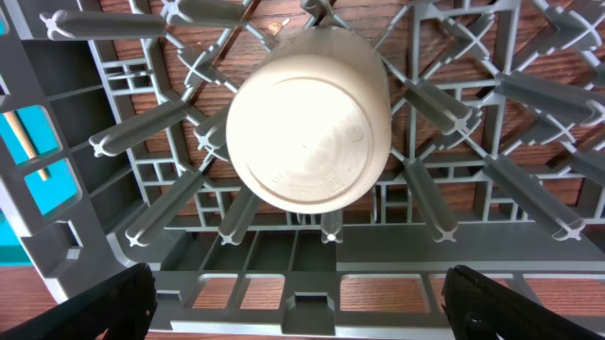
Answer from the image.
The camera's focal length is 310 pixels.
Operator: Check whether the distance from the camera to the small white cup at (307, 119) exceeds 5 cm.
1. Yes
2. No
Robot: 1
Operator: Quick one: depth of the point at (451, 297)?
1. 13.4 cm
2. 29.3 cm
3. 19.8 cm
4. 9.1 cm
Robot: 4
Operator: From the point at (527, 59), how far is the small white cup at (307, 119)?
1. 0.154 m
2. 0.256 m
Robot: 1
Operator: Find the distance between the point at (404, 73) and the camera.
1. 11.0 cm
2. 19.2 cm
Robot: 2
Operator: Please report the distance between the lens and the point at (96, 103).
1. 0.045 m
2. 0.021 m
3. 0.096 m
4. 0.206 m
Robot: 4
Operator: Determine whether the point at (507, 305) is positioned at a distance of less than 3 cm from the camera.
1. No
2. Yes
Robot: 1
